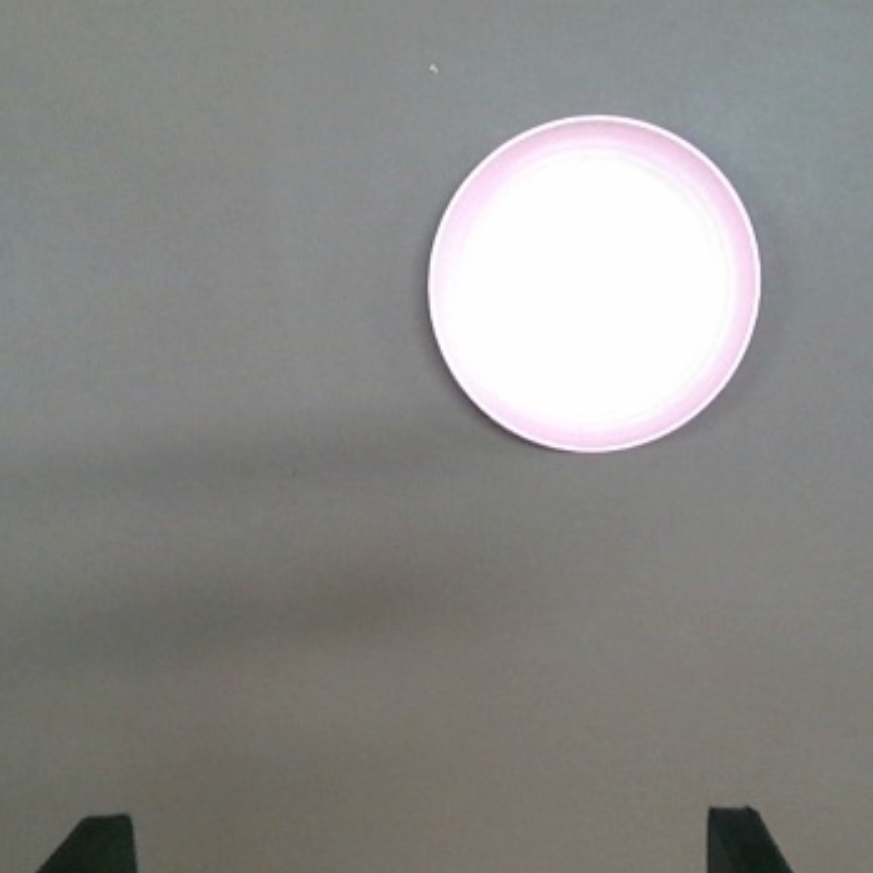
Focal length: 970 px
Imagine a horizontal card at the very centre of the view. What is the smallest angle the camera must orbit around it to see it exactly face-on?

About 10 degrees.

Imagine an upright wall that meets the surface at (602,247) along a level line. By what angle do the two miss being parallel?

About 90 degrees.

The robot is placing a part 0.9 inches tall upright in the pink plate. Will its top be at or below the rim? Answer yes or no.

No.

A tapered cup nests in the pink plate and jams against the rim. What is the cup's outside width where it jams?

About 7.2 inches.

